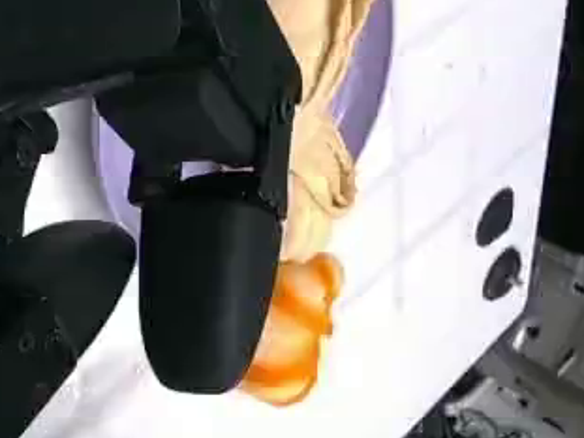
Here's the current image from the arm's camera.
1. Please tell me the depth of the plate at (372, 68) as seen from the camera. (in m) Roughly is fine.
0.44 m
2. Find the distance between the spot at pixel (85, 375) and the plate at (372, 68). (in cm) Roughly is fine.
24 cm
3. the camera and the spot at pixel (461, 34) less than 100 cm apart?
yes
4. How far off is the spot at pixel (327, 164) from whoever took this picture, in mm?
379 mm
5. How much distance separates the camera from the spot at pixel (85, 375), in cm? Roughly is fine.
38 cm
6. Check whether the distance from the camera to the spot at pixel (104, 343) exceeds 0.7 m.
no
